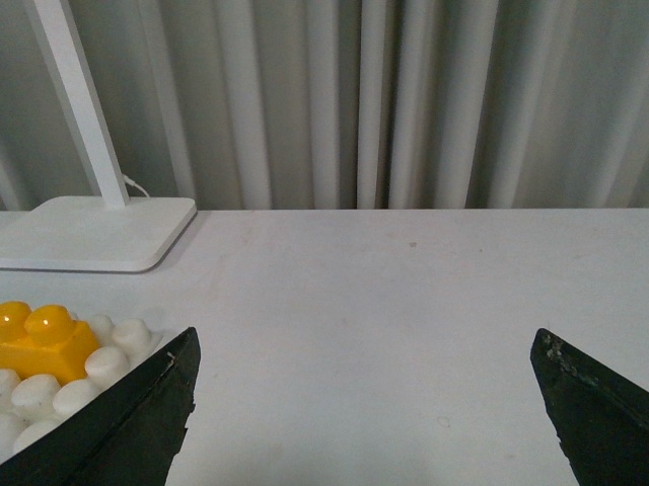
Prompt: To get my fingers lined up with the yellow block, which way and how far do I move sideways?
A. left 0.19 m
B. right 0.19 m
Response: A.

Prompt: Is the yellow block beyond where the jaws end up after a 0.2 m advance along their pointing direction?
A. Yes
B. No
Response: B.

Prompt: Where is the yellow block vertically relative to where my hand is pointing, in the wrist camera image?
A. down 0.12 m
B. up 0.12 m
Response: A.

